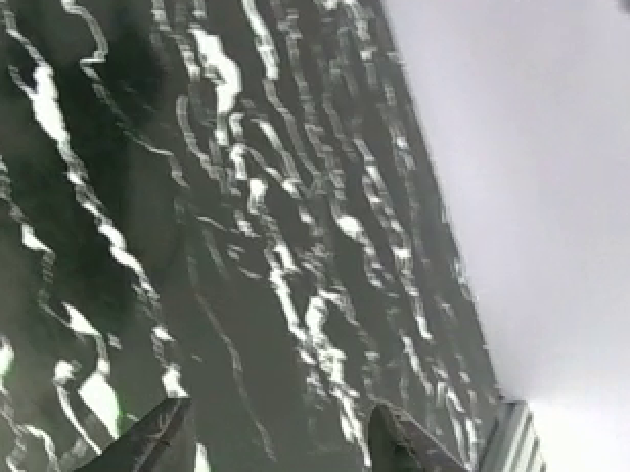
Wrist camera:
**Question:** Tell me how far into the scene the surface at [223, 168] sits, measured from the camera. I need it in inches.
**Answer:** That's 15.4 inches.

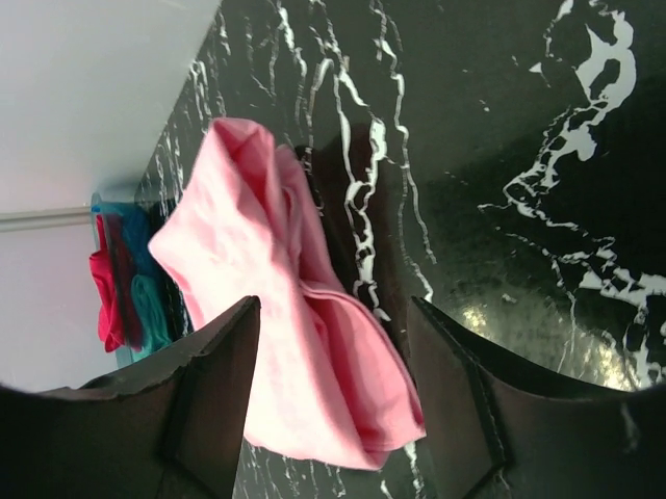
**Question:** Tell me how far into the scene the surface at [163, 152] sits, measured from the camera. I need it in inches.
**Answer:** That's 22.6 inches.

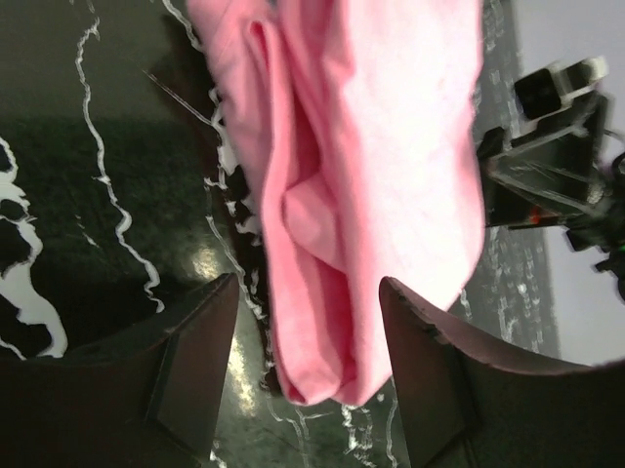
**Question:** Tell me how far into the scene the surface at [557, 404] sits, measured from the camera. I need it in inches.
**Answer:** That's 1.9 inches.

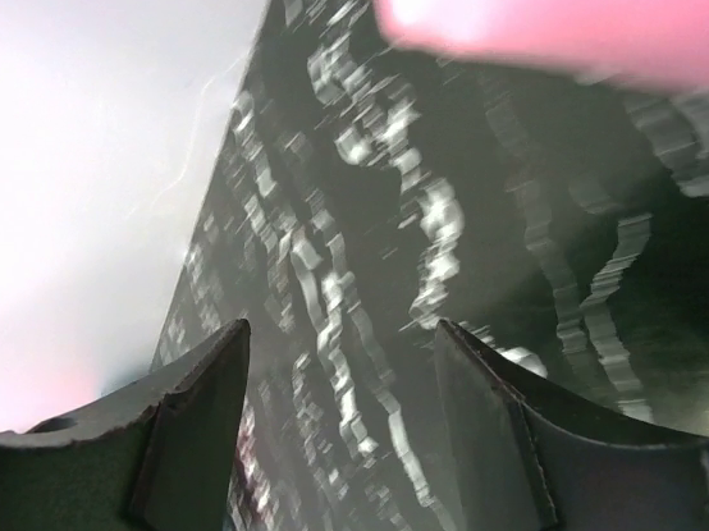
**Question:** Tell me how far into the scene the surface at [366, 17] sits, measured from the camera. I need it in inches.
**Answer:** That's 9.7 inches.

